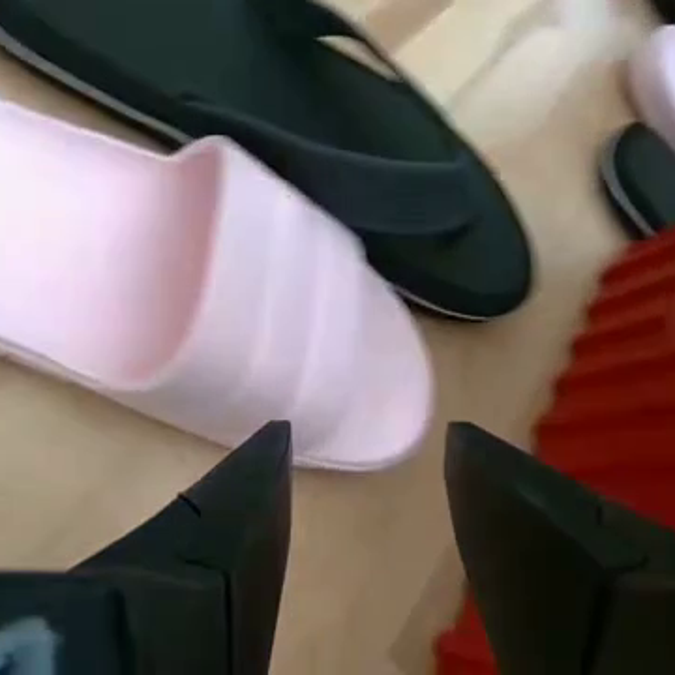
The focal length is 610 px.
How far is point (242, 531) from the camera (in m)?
0.065
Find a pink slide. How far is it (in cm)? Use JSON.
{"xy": [124, 265], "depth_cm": 22.0}
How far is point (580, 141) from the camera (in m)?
0.410
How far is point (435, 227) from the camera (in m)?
0.272
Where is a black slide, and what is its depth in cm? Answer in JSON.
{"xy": [203, 66], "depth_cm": 25.3}
